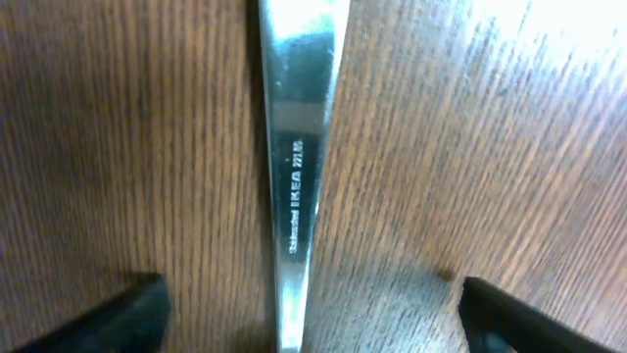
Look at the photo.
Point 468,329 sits 8.8 cm from the camera.
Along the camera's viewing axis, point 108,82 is 7.4 cm out.
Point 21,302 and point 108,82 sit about 7.6 cm from each other.
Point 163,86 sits 7.5 cm from the camera.
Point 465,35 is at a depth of 7.3 cm.
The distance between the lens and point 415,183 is 8.7 cm.
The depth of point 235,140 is 8.0 cm.
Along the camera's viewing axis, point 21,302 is 9.6 cm out.
